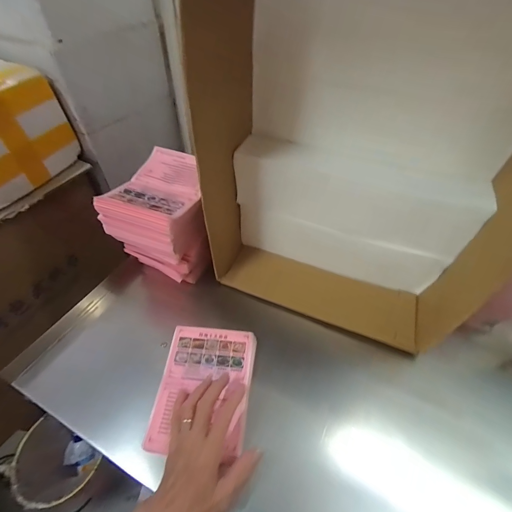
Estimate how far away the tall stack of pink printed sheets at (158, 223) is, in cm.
50.7
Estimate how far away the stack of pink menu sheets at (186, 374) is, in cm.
40.3
